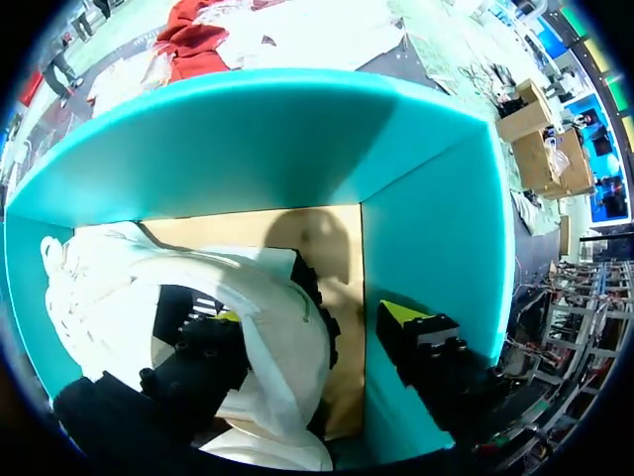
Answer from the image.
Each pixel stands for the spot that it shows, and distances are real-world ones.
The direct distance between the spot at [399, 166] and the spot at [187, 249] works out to 168mm.
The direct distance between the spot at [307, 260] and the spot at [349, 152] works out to 110mm.
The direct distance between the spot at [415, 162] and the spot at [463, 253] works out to 45mm.
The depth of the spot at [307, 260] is 167mm.
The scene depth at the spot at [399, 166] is 90mm.
